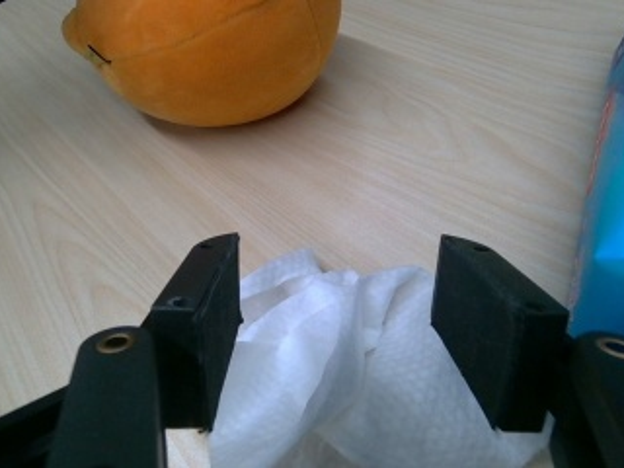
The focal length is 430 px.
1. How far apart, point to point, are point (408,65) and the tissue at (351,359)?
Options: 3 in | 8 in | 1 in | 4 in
8 in
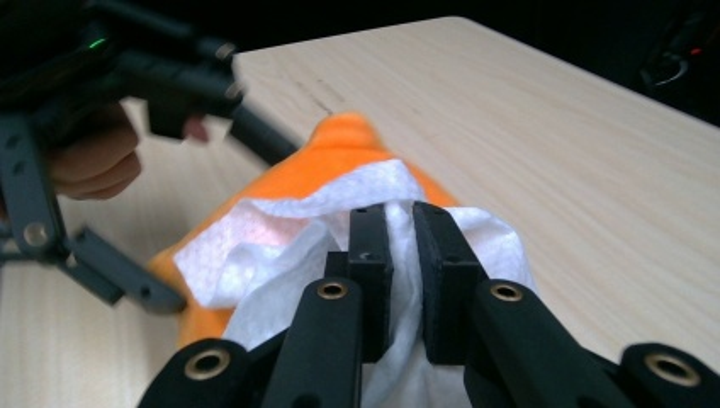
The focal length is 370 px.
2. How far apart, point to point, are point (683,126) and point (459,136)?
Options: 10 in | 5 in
10 in
